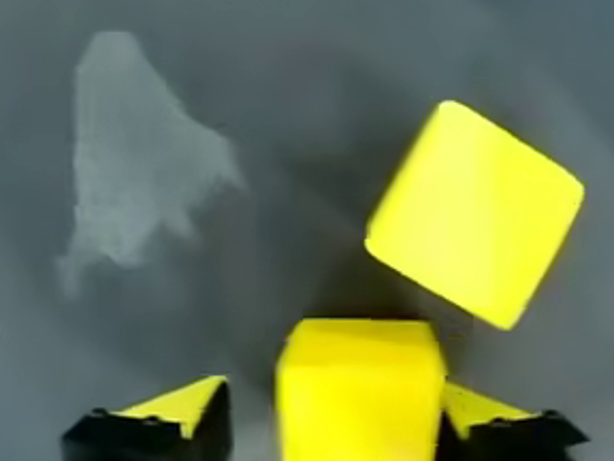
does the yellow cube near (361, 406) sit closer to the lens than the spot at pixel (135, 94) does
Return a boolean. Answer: true
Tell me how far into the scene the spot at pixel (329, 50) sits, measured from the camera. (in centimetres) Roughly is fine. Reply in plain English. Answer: The camera sees the spot at pixel (329, 50) at a depth of 10 cm.
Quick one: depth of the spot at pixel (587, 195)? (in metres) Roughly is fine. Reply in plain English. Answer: The distance from the camera to the spot at pixel (587, 195) is 0.10 m.
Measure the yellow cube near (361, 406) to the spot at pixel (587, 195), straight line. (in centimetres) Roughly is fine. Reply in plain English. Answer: The segment joining the yellow cube near (361, 406) and the spot at pixel (587, 195) has a length of 8 cm.
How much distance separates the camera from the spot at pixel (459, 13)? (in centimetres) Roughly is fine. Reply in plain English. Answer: In this image, the depth of the spot at pixel (459, 13) is roughly 10 cm.
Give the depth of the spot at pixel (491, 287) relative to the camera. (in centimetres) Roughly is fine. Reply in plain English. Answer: The camera is separated from the spot at pixel (491, 287) by 7 cm.
